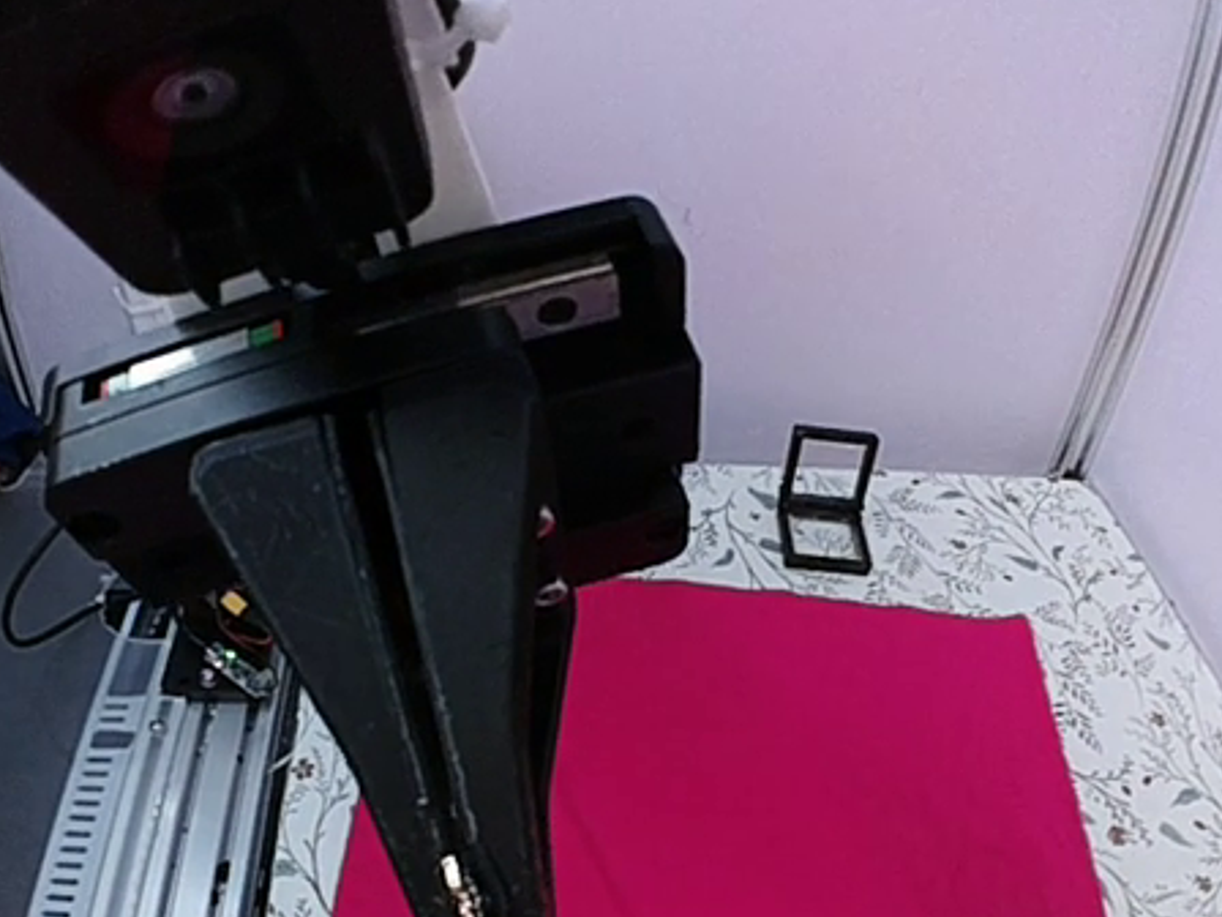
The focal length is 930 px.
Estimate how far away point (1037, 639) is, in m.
0.63
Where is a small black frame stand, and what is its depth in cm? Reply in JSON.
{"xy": [819, 508], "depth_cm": 72.4}
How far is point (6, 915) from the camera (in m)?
0.46
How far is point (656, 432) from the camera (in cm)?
15.1
